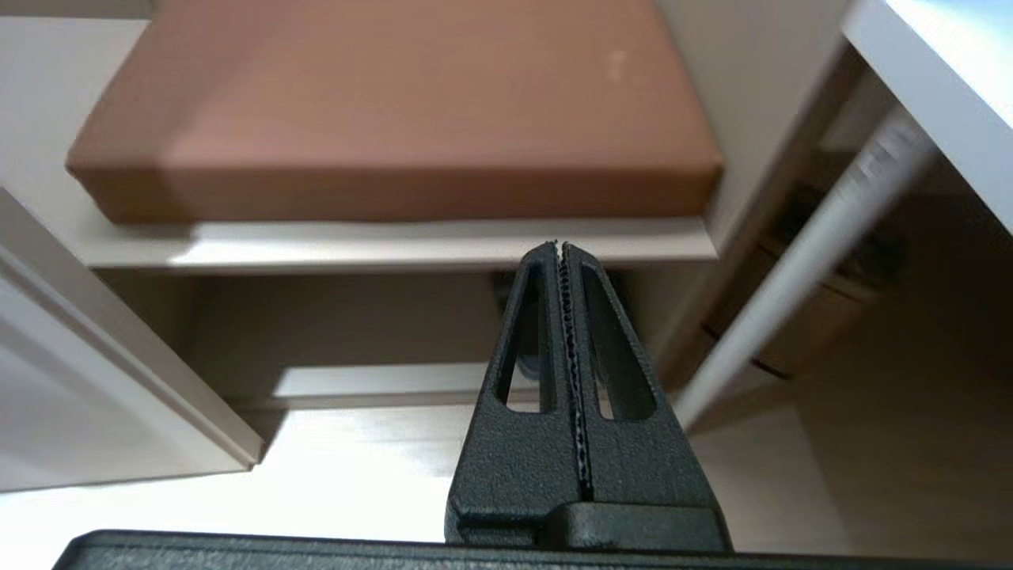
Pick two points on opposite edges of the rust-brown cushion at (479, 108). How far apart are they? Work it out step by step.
Real span ≈ 67.9 cm
Opposite edges: (93, 111), (698, 107)
Span in the image = √((698 - 93)² + (111 - 107)²) = 605 px
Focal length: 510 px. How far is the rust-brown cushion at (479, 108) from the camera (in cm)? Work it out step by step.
Distance = focal length × real span / span in the image = 510 × 67.9 / 605 = 57.2 cm
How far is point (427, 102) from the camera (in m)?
0.58
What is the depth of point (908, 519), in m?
0.84
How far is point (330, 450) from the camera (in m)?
0.86
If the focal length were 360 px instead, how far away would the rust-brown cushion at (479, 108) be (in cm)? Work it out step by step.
Distance = focal length × real span / span in the image = 360 × 67.9 / 605 = 40.4 cm
